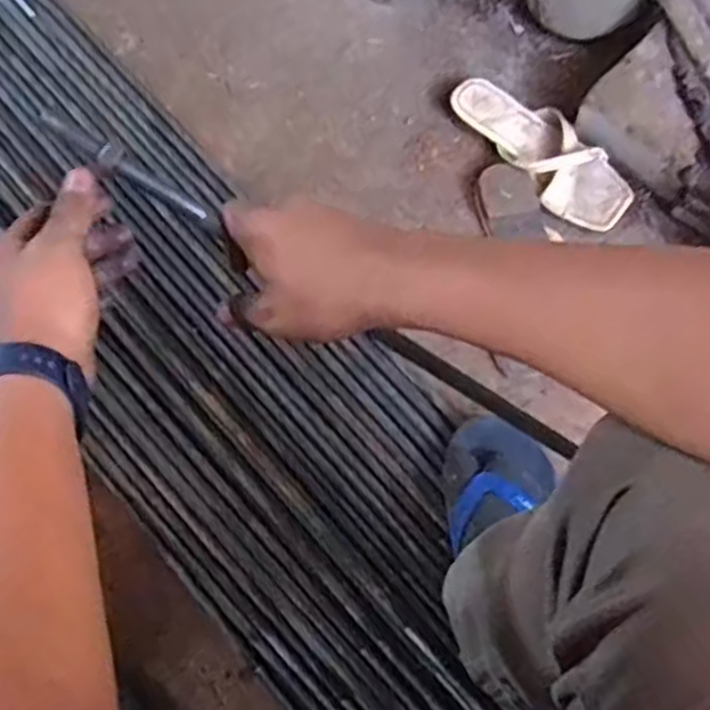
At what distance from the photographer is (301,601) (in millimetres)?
704

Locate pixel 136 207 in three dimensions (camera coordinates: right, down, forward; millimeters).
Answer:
(-246, -165, 876)

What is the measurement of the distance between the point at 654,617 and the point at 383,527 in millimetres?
471

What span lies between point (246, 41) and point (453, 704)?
0.809 metres

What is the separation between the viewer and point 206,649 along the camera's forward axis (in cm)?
71.5

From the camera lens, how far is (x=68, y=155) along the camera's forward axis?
2.971ft

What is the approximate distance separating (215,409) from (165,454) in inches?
2.56

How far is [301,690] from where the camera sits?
0.689 metres

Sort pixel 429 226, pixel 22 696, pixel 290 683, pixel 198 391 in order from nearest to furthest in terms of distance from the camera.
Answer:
pixel 22 696 < pixel 290 683 < pixel 198 391 < pixel 429 226

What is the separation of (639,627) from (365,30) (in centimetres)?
87.7

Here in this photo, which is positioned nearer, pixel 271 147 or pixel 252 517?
pixel 252 517

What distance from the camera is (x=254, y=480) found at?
74.6cm

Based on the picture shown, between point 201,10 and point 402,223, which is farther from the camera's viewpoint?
point 201,10

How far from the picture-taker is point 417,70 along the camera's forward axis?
0.975 meters

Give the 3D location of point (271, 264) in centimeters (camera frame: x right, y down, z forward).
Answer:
(-4.3, -4.7, 40.2)

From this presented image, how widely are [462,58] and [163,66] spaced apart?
14.83 inches

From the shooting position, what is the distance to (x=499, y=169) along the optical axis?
2.874ft

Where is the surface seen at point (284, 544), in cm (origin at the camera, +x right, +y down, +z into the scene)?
(-6.6, 17.8, 72.2)

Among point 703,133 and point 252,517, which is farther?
point 703,133

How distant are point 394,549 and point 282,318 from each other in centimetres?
39.8

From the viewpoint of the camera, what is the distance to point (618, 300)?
28.5 centimetres

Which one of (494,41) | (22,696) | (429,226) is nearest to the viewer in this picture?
(22,696)

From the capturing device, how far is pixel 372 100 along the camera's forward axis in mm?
956
